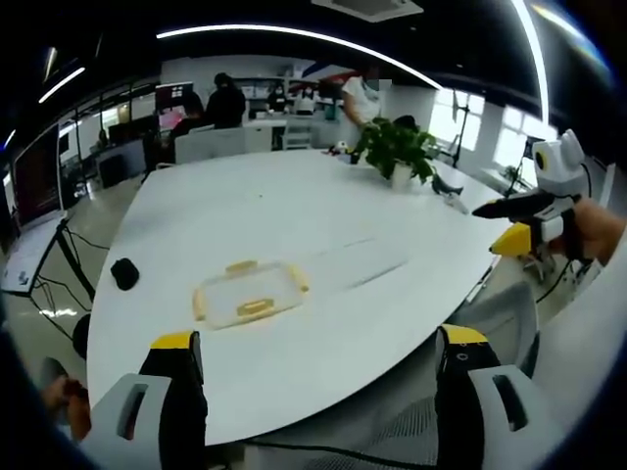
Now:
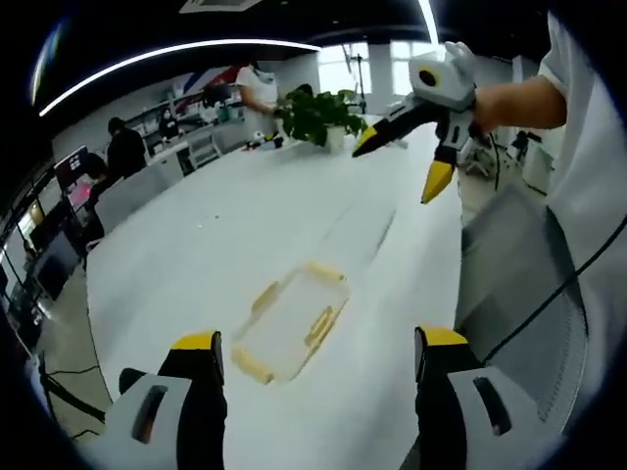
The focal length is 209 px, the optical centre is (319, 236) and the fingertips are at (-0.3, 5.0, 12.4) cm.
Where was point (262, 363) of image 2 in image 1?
[203, 306]
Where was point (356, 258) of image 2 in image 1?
[334, 281]
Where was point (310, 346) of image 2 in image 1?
[240, 316]
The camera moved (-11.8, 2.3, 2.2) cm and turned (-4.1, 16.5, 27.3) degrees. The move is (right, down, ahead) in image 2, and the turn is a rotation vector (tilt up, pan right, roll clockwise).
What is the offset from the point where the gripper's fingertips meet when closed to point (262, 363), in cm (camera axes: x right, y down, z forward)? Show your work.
Match in image 1: (203, 306)
Lens distortion: significant, but it mostly cancels in the depth
Corrected for the turn = (203, 306) rotated by (4.1, -16.5, -27.3) degrees = (170, 370)
Shift in x = 170 − 262 = -92 px
Pixels from centre = 170 − 319 = -149 px
Depth = (focal length × move right − pixels from centre × move ahead) ÷ shift = (209 × (-11.8) − (-149) × 2.2) ÷ (-92) = (-2466.2 − (-327.8)) ÷ (-92) = -2138.4 ÷ (-92) = 23.2 cm
Right of the camera ≈ -7.6 cm
Down from the camera ≈ 16.9 cm
Offset = (right, down, depth) − fingertips = (-7.6, 16.9, 23.2) − (-0.3, 5.0, 12.4) = (-7.3, 11.9, 10.8) cm
Between the fingers? no
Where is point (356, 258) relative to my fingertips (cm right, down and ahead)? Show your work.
Match in image 1: (334, 281)
Lens distortion: small
Corrected for the turn = (334, 281) rotated by (4.1, -16.5, -27.3) degrees = (291, 269)
Shift in x = 291 − 356 = -65 px
Pixels from centre = 291 − 319 = -28 px
Depth = (focal length × move right − pixels from centre × move ahead) ÷ shift = (209 × (-11.8) − (-28) × 2.2) ÷ (-65) = (-2466.2 − (-61.6)) ÷ (-65) = -2404.6 ÷ (-65) = 37.0 cm
Right of the camera ≈ 6.7 cm
Down from the camera ≈ 4.0 cm
Offset = (right, down, depth) − fingertips = (6.7, 4.0, 37.0) − (-0.3, 5.0, 12.4) = (7.0, -1.0, 24.6) cm
Between the fingers? no
